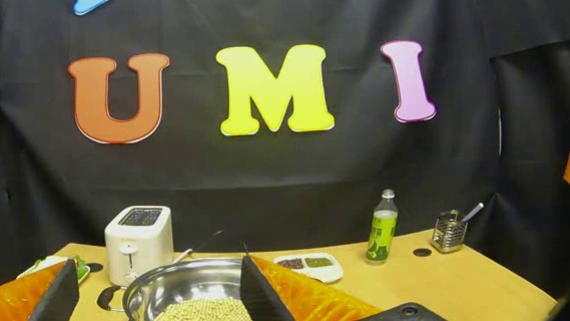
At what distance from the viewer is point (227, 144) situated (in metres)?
0.947

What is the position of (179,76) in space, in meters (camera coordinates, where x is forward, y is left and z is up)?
(0.875, 0.302, 0.281)

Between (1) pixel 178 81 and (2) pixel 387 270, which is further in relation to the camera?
(1) pixel 178 81

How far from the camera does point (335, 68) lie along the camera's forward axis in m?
0.997

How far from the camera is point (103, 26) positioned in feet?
2.632

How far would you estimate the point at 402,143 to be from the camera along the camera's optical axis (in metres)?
1.020

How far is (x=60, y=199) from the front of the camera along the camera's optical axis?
2.751ft

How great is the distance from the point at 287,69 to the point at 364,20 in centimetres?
35.0

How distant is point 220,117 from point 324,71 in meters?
0.371

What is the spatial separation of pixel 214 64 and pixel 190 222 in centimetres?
55.6

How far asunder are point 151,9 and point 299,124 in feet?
2.038

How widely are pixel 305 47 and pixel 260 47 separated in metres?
0.141

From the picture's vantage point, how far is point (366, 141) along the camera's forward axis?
1.025 m

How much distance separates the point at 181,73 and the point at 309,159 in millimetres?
496

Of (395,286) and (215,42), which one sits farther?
(215,42)

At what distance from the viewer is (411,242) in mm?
886

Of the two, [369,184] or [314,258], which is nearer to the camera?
[314,258]

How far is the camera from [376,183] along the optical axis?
103.5cm

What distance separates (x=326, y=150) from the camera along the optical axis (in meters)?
1.019

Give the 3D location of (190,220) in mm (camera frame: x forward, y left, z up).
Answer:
(946, 279, -213)

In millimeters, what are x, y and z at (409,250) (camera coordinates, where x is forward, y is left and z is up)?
(828, -371, -281)
